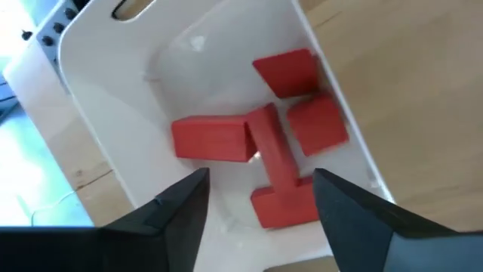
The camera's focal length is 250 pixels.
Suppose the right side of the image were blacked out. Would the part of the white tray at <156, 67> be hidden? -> no
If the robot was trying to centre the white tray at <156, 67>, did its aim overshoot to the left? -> no
